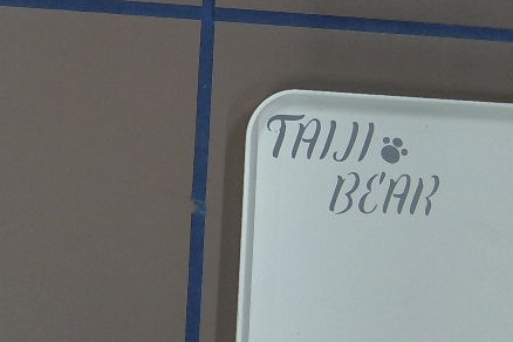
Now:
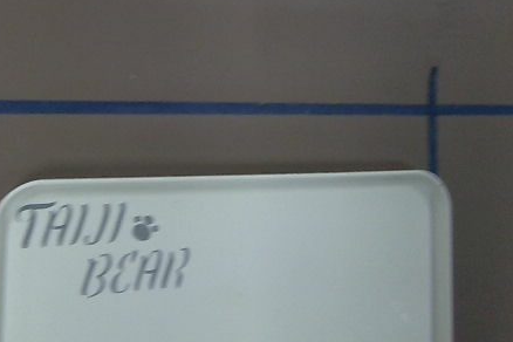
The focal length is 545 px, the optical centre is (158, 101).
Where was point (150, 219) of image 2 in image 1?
[399, 142]
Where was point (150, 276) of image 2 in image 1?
[398, 201]
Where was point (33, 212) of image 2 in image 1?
[283, 123]
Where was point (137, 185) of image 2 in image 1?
[388, 104]
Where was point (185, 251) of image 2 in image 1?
[435, 178]
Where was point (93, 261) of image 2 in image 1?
[341, 178]
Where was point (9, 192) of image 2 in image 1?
[265, 99]
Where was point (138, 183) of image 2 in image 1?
[389, 102]
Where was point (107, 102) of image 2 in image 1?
[358, 16]
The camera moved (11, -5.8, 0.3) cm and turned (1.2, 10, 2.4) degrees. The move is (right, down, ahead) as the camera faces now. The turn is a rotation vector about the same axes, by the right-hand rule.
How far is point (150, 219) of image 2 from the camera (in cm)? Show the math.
In image 1: (399, 142)
Lens distortion: small
With the camera's turn undone = (399, 142) rotated by (-1.2, -10, -2.4) degrees = (294, 143)
Shift in x = 294 - 150 = 144 px
Pixels from centre = 294 - 158 = 136 px
Depth = (focal length × move right - pixels from centre × move ahead) / shift = (545 × 11 - 136 × 0.3) / 144 = (5995 - 40.8) / 144 = 5954.2 / 144 = 41.3 cm
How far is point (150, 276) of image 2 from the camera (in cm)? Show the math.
In image 1: (398, 201)
Lens distortion: small
With the camera's turn undone = (398, 201) rotated by (-1.2, -10, -2.4) degrees = (296, 199)
Shift in x = 296 - 150 = 146 px
Pixels from centre = 296 - 158 = 138 px
Depth = (focal length × move right - pixels from centre × move ahead) / shift = (545 × 11 - 138 × 0.3) / 146 = (5995 - 41.4) / 146 = 5953.6 / 146 = 40.8 cm
